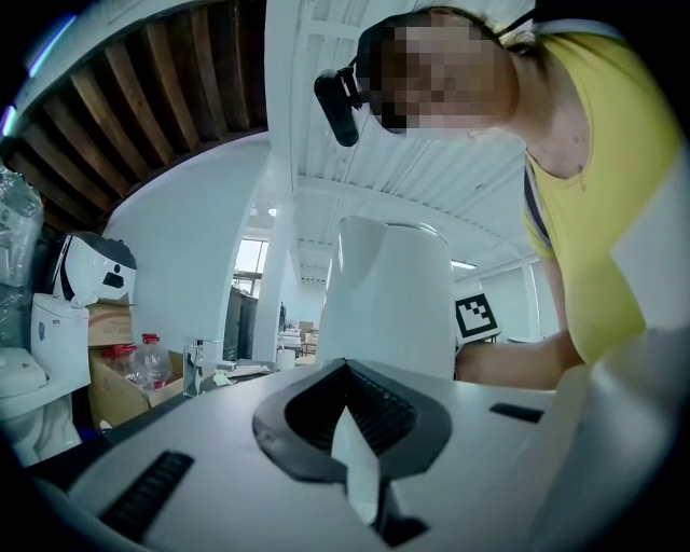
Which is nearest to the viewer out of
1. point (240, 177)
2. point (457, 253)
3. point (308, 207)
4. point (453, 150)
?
point (240, 177)

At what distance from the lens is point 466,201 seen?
7.065 feet

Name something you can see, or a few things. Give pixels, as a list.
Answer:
- kettle (383, 297)

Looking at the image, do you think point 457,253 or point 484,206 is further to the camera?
point 457,253

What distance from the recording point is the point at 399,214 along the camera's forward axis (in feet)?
8.824

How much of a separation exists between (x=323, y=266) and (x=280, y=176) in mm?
2716

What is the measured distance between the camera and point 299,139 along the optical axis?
4.486 feet

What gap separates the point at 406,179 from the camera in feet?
6.452

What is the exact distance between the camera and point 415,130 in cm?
129.9

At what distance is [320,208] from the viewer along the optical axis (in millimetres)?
2707

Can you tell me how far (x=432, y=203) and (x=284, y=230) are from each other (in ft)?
7.713

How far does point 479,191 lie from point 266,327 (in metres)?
3.505

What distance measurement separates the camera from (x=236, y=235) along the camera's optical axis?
1043 mm

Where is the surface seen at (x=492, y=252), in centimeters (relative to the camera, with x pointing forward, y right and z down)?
(318.8, 366.6, -59.0)

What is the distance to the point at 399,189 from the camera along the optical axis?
2156mm

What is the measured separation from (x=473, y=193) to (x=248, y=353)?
385.4cm

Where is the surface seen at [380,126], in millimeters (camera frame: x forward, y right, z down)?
(1318, 377, -1563)

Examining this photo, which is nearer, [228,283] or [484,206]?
[228,283]
